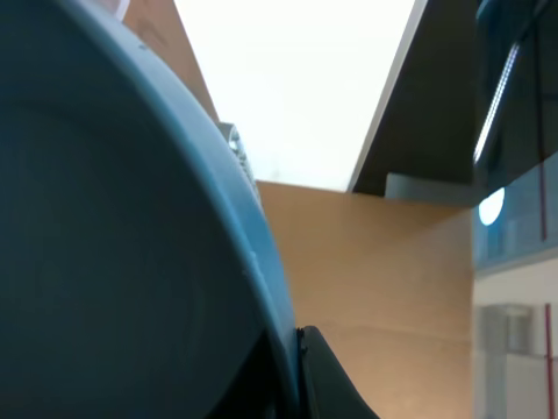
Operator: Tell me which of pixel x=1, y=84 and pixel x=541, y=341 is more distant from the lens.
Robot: pixel x=541, y=341
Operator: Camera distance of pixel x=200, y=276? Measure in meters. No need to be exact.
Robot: 0.10
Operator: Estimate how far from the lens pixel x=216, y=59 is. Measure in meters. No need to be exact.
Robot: 0.69
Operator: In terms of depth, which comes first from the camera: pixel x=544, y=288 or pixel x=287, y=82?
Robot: pixel x=287, y=82
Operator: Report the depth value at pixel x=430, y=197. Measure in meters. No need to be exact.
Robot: 1.19
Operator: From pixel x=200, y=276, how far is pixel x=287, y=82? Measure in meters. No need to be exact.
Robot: 0.67
